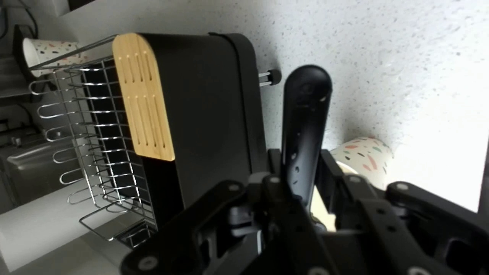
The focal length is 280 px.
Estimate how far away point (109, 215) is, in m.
0.677
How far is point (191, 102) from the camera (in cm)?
25.5
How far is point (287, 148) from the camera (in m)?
0.137
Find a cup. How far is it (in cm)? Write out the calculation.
Position in the image: (364, 156)
Edges: (339, 146), (389, 169)
Span in pixels = √((389 − 339)² + (169 − 146)²) = 55 px
Real span ≈ 5.4 cm
Distance = focal length × real span / span in pixels = 280 × 5.4 / 55 = 27.5 cm
